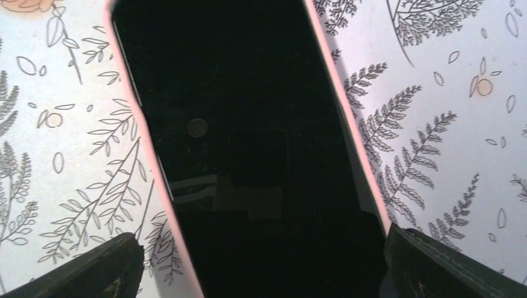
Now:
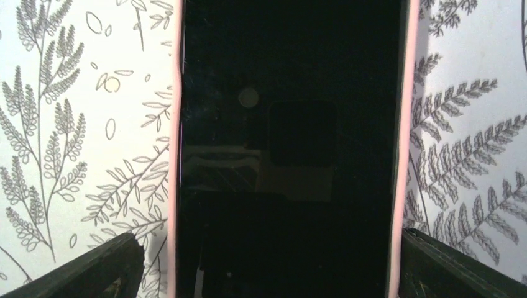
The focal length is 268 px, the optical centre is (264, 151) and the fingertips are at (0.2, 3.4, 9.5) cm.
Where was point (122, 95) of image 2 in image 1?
[65, 128]
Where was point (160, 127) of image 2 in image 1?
[109, 151]
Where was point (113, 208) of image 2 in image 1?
[72, 241]
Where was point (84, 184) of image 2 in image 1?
[36, 223]
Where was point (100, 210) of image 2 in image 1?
[59, 246]
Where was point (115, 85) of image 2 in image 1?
[58, 120]
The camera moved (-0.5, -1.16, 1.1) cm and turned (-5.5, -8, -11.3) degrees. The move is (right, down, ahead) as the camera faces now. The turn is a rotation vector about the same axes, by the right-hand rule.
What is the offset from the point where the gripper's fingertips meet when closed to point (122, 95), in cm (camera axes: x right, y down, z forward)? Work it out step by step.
Same point in image 1: (65, 128)
Lens distortion: small
With the camera's turn undone = (65, 128) rotated by (5.5, 8, 11.3) degrees = (125, 72)
Shift in y = 72 - 95 = -23 px
Pixels from centre = 72 - 151 = -79 px
Depth = (focal length * move down - pixels from centre * move ahead) / shift = (268 * (-1.16) - (-79) * 1.1) / (-23) = (-310.88 - (-86.9)) / (-23) = -223.98 / (-23) = 9.7 cm
Right of the camera = (x - centre x) * depth / focal length = (122 - 264) * 9.7 / 268 = -5.1 cm
Down from the camera = (y - centre y) * depth / focal length = (95 - 151) * 9.7 / 268 = -2.0 cm
From the fingertips = (right, down, depth) - fingertips = (-5.1, -2.0, 9.7) - (0.2, 3.4, 9.5) = (-5.3, -5.4, 0.2) cm
Is that point where the fingertips would close? no
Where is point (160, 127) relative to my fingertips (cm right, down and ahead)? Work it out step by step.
Same point in image 1: (109, 151)
Lens distortion: small
With the camera's turn undone = (109, 151) rotated by (5.5, 8, 11.3) degrees = (159, 101)
Shift in y = 101 - 127 = -26 px
Pixels from centre = 101 - 151 = -50 px
Depth = (focal length * move down - pixels from centre * move ahead) / shift = (268 * (-1.16) - (-50) * 1.1) / (-26) = (-310.88 - (-55)) / (-26) = -255.88 / (-26) = 9.8 cm
Right of the camera = (x - centre x) * depth / focal length = (160 - 264) * 9.8 / 268 = -3.8 cm
Down from the camera = (y - centre y) * depth / focal length = (127 - 151) * 9.8 / 268 = -0.9 cm
From the fingertips = (right, down, depth) - fingertips = (-3.8, -0.9, 9.8) - (0.2, 3.4, 9.5) = (-4.0, -4.3, 0.3) cm
Is that point where the fingertips would close? no
